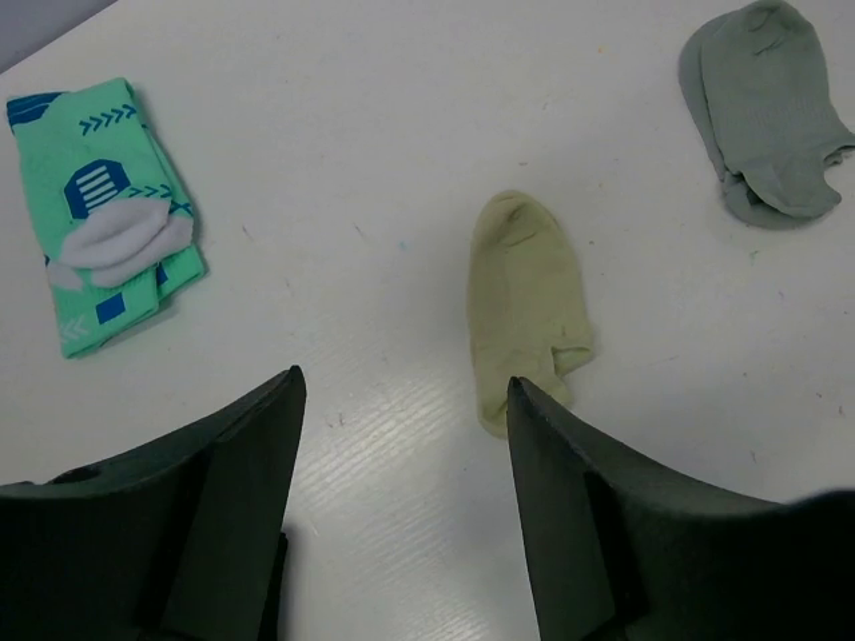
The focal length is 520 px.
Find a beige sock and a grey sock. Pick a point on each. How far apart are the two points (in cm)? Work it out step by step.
Beige sock: at (529, 327), depth: about 33.8 cm
Grey sock: at (752, 66), depth: about 35.4 cm
Offset across the image: about 23.8 cm
Depth offset = 35.4 - 33.8 = 1.6 cm
Distance = sqrt(offset across the image^2 + depth offset^2) = sqrt(23.8^2 + 1.6^2) = 23.9 cm
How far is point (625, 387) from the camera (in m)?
0.33
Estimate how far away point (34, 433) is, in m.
0.38
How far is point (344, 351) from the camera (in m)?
0.36
